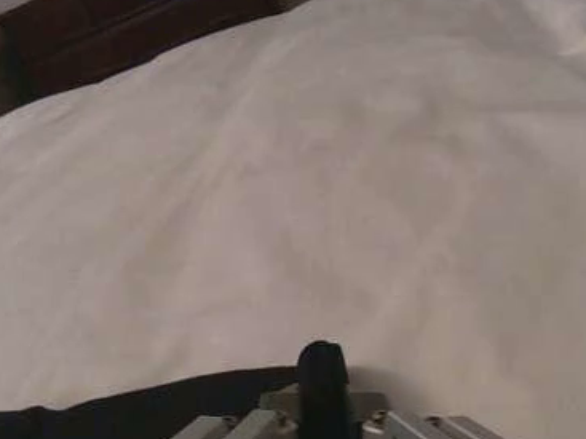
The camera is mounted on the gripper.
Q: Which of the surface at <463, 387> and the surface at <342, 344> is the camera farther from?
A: surface at <342, 344>
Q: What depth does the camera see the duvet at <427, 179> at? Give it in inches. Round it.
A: 13
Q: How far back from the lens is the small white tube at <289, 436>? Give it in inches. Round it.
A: No small white tube visible.
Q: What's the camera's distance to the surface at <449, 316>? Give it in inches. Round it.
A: 10
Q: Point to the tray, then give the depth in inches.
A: No tray in view.
